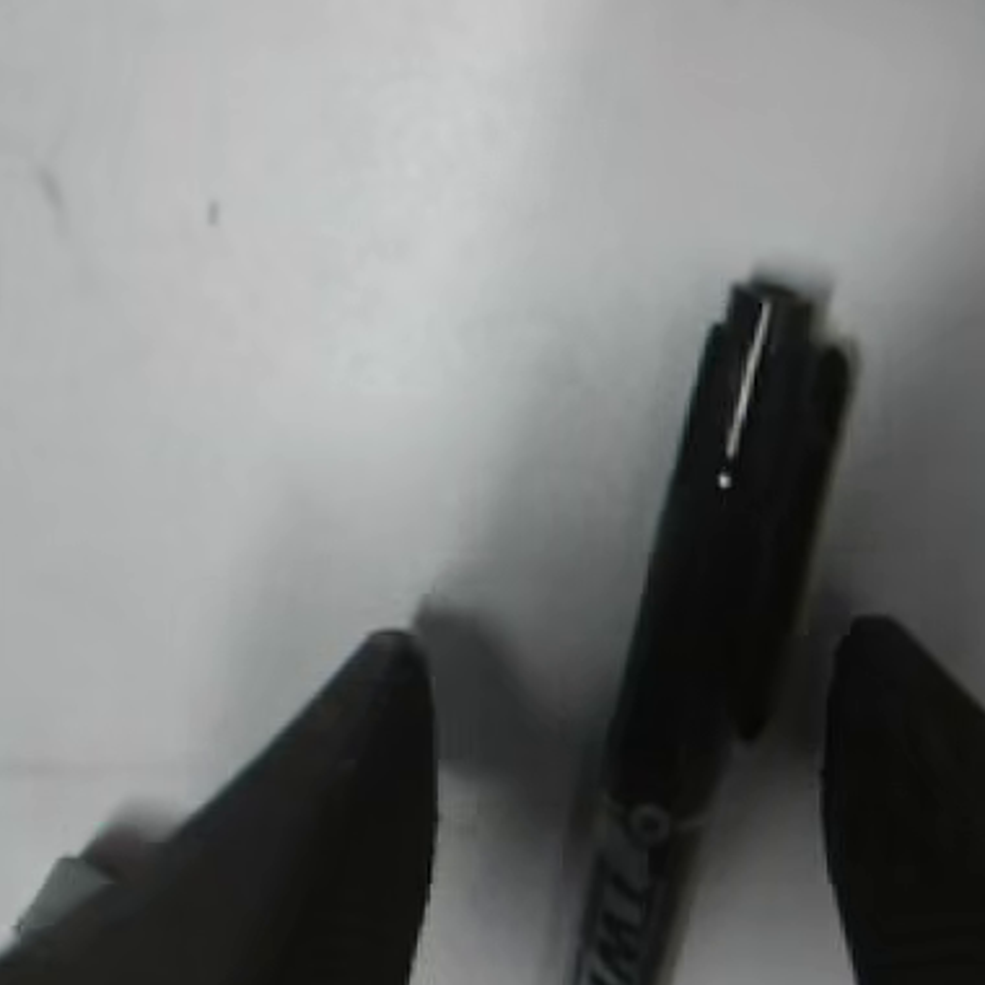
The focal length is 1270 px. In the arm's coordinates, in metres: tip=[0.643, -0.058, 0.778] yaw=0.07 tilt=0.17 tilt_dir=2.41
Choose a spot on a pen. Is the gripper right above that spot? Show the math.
Pen: pixel (727, 563)
Spot straight below the gripper: (638, 732)
Gap right in the image ≈ 0.008 m
Gap up in the image ≈ 0.020 m
Image right, in the arm's axes = (cos(yaw), sin(yaw)) = (cos(0.07), sin(0.07)) = (0.998, 0.070)
Image up, in the arm's axes = (-sin(yaw), cos(yaw)) = (-0.070, 0.998)
Move = gap right · image right + gap up · image up = 0.008 · (0.998, 0.070) + 0.020 · (-0.070, 0.998) = (0.007, 0.021) m
Goal = tip + move = (0.643, -0.058) + (0.007, 0.021) = (0.650, -0.037) m
Distance to move = √(0.007² + 0.021²) = 0.022 m
Lined up (within 0.02 m)? 0.022 ≥ 0.02, so no
